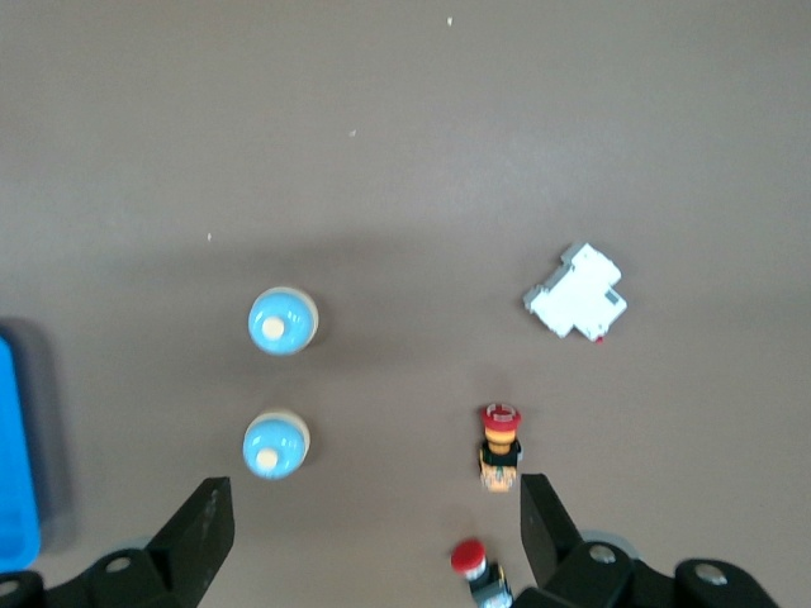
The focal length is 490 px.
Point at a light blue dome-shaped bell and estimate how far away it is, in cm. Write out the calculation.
Location: (283, 319)
Opposite edges: (283, 286), (283, 355)
Size in the image = 355 - 286 = 69 px
Real size: about 6.3 cm
Depth = focal length * real size / size in the image = 490 * 6.3 / 69 = 44.7 cm
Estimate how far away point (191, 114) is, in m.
0.445
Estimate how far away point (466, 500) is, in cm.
50.8
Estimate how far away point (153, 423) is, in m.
0.501
